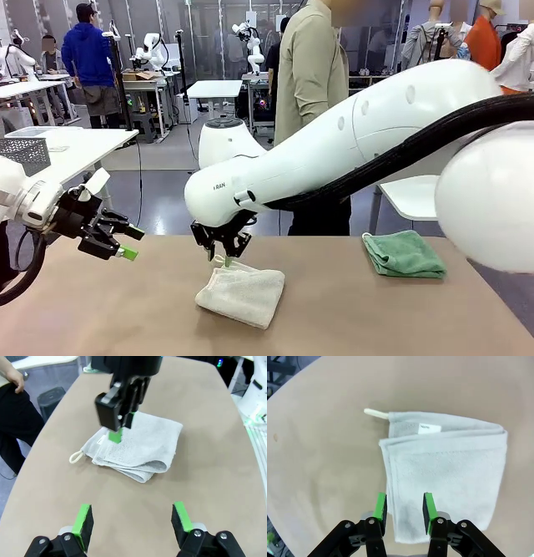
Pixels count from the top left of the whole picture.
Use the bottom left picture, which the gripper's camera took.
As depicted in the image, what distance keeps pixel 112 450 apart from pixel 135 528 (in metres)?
0.181

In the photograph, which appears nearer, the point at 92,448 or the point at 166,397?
the point at 92,448

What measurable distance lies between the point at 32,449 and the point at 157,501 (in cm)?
33.6

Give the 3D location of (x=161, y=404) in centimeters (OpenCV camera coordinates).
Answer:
(8.4, -15.7, 49.4)

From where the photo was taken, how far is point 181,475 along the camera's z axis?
0.352 m

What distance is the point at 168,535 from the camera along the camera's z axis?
0.279 meters

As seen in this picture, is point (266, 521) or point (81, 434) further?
point (81, 434)

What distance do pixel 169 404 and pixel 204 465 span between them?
0.226 metres

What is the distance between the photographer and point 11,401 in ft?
2.181

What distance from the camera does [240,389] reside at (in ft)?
6.792

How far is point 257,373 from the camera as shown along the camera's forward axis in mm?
543

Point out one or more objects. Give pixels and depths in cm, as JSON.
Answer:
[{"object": "cream-white towel", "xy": [136, 448], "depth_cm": 39.1}]

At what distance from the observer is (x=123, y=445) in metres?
0.396

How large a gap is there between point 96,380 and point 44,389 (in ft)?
6.901

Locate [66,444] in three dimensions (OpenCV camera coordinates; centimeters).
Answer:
(-16.5, -2.9, 40.0)

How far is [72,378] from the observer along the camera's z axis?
7.522 ft

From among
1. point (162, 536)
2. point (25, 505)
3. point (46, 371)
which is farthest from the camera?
point (46, 371)

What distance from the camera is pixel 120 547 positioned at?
26.6 cm
